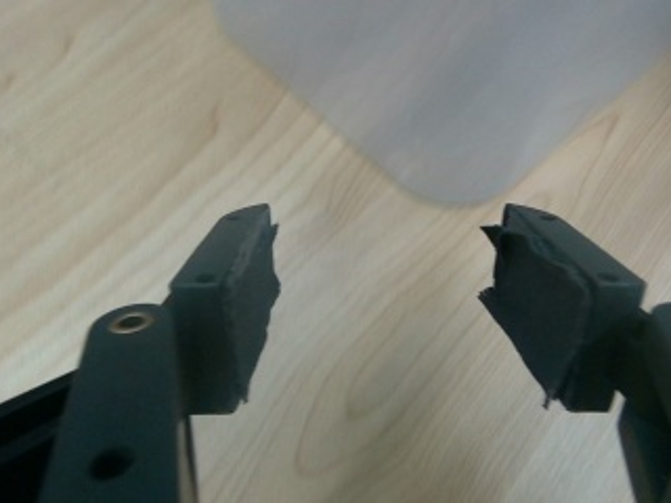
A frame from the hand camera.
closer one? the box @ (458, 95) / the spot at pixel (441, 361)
The spot at pixel (441, 361) is closer.

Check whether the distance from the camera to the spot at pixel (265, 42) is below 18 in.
yes

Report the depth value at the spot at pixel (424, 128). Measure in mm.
182 mm from the camera.

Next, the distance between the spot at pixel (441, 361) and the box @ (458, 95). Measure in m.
My estimate is 0.112 m.

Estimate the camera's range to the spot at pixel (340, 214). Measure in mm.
About 169 mm.

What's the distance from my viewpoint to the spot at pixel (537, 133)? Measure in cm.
The spot at pixel (537, 133) sits about 17.6 cm away.

